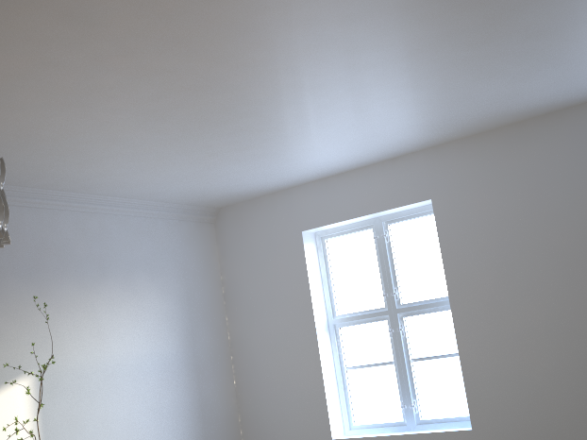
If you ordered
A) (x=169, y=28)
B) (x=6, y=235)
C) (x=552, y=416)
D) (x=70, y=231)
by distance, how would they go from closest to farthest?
(x=6, y=235) → (x=169, y=28) → (x=552, y=416) → (x=70, y=231)

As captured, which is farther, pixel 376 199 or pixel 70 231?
pixel 376 199

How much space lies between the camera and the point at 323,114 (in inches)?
203

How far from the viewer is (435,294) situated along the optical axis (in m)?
6.62

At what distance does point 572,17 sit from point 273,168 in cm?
273

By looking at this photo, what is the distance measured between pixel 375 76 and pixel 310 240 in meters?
2.73

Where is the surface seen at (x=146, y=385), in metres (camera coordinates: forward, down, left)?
(6.50, 1.30, 1.15)

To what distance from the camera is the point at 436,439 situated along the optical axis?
6270 millimetres

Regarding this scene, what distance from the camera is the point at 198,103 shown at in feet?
15.0

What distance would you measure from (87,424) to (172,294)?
1403mm

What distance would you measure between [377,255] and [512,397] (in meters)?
1.58

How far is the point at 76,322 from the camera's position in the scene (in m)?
6.06

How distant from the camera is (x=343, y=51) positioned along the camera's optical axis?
13.6ft

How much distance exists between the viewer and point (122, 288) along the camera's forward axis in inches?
256

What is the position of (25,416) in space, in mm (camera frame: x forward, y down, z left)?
(5537, 1321, 1795)

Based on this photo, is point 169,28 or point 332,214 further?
point 332,214

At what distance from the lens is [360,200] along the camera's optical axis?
6.76m

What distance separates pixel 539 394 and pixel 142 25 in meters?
3.89

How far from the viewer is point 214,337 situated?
7291 mm

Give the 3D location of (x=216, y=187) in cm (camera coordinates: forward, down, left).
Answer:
(670, -26, 62)

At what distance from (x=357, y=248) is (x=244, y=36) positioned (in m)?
3.53

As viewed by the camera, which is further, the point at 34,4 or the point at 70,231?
the point at 70,231

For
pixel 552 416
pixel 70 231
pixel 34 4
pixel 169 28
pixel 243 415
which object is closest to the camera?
pixel 34 4
